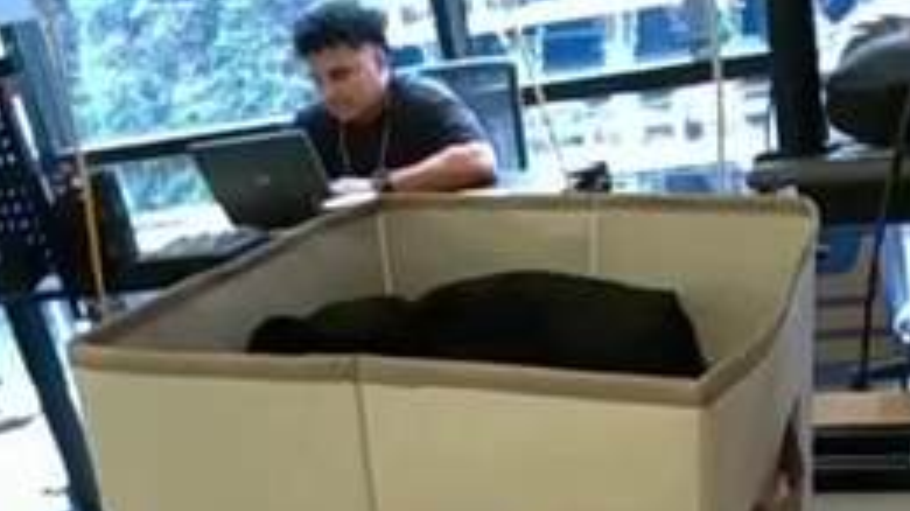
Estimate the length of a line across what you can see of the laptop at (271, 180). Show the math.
Actual size ~ 26.2 cm
Edges: (216, 191), (322, 170)
Apparent size = sqrt((322 - 216)**2 + (191 - 170)**2) = 108 px
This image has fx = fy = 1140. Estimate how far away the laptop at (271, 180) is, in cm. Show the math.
Distance from the camera = focal length * actual size / apparent size = 1140 * 26.2 / 108 = 276.6 cm
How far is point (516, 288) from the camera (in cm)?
66.0
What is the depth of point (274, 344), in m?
0.61
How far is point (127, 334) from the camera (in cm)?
51.7
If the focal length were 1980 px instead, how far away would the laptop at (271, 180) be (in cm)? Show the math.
Distance from the camera = focal length * actual size / apparent size = 1980 * 26.2 / 108 = 480.3 cm
